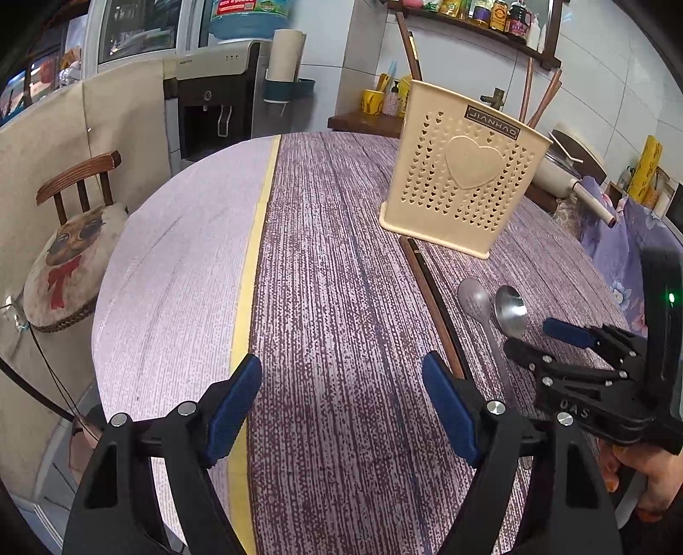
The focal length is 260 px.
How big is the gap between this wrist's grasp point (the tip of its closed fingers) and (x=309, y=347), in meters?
0.036

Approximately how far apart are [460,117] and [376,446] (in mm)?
244

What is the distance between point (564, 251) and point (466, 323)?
35.2 centimetres

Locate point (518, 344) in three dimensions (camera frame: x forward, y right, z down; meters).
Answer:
(0.164, 0.135, 0.044)

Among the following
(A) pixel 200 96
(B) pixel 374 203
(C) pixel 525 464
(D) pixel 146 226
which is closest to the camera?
(C) pixel 525 464

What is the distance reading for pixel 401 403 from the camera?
14.2cm

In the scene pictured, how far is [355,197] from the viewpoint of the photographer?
303mm

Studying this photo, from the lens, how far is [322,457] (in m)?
0.114

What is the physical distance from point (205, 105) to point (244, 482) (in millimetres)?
892

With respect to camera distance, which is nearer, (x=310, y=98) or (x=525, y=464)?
(x=525, y=464)

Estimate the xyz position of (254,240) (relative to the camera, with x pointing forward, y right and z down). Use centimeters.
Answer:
(22.1, -7.9, -4.1)

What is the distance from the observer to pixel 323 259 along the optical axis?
8.58 inches

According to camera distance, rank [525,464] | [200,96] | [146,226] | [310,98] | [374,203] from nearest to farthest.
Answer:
1. [525,464]
2. [146,226]
3. [374,203]
4. [200,96]
5. [310,98]

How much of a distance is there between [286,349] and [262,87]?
2.460ft

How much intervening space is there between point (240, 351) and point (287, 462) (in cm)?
7.2

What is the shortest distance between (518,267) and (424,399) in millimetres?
223

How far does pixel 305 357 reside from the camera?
0.505 feet

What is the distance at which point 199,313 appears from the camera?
0.161 metres

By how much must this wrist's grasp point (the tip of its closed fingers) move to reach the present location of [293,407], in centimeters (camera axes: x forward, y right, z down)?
(0.1, -2.7, 3.2)

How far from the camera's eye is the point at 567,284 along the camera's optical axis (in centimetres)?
26.9

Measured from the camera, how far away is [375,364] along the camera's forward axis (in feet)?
0.519

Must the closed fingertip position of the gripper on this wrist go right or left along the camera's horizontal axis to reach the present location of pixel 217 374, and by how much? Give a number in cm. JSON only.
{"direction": "left", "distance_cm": 7.3}

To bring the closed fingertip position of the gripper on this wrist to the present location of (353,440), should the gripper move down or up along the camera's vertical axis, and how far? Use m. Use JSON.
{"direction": "down", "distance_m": 0.048}

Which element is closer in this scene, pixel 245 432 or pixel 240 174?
pixel 245 432

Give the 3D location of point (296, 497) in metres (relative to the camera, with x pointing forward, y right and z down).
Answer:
(0.096, -0.023, 0.104)

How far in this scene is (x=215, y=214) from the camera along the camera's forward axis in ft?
0.793
